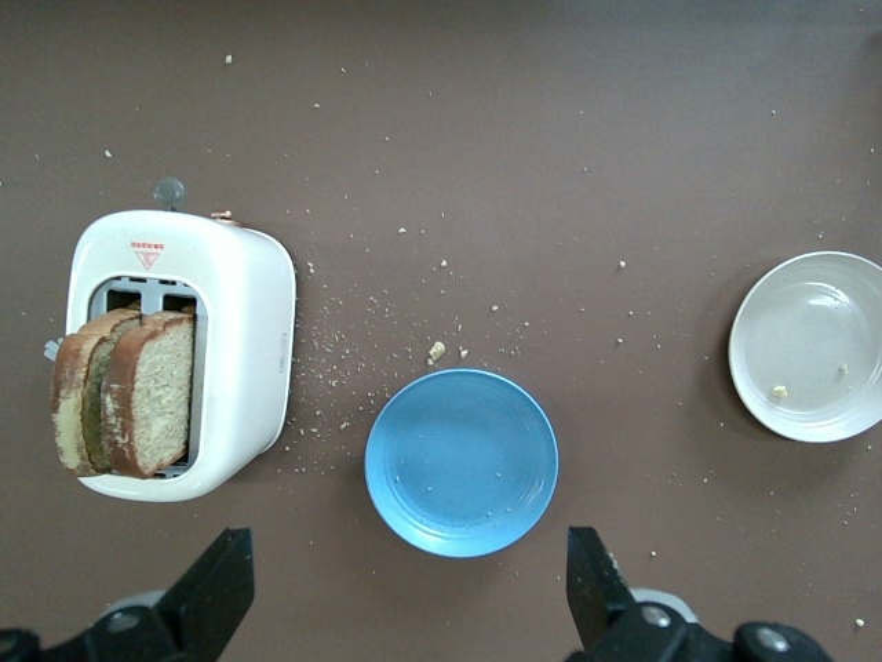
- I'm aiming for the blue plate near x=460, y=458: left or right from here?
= right
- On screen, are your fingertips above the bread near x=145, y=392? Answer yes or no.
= No
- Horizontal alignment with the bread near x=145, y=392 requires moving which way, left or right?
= left
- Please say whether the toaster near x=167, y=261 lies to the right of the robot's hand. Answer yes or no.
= No
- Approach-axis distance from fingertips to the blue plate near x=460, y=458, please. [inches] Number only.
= 15.5
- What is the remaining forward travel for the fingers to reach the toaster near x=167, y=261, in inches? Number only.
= 9.1
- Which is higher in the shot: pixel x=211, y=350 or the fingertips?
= Pixel x=211, y=350
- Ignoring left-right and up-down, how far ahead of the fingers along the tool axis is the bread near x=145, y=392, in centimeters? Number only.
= 18.0
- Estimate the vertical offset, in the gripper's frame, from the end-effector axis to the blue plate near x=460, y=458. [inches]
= down 4.0
